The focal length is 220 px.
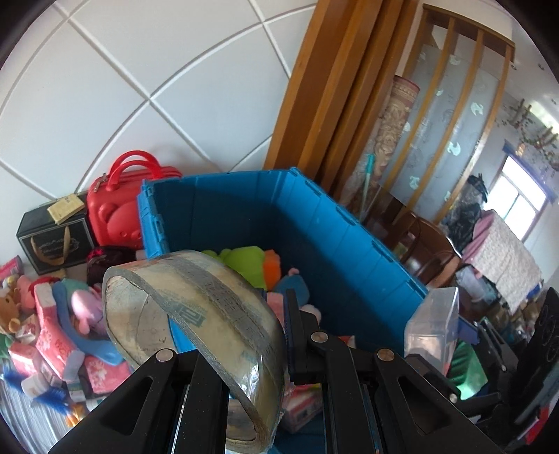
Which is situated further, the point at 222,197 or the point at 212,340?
the point at 222,197

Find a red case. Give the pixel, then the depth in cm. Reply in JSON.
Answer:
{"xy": [115, 210], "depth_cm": 43.8}

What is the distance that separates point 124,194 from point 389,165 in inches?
56.41

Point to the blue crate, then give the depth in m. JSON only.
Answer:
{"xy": [349, 244], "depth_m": 0.473}

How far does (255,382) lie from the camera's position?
6.2 cm

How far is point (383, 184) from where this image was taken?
1320 mm

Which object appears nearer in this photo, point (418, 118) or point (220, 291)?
point (220, 291)

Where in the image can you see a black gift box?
[52, 241]

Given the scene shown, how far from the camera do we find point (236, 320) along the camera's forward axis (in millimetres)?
73

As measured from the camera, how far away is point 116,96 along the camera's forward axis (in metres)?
0.362

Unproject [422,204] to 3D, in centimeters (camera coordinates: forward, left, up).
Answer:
(116.5, -96.4, 22.6)

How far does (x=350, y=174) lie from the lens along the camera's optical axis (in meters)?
1.024

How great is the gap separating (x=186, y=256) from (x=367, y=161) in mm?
1154

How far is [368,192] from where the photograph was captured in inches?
46.45

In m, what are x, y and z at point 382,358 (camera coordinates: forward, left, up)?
(0.063, -0.039, -0.044)

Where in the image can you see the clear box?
(433,321)

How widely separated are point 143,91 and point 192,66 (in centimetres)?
15.6

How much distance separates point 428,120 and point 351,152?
0.715 metres

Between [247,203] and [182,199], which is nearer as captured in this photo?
[182,199]

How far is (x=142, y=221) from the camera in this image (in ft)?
1.040

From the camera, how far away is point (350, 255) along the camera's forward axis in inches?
18.71
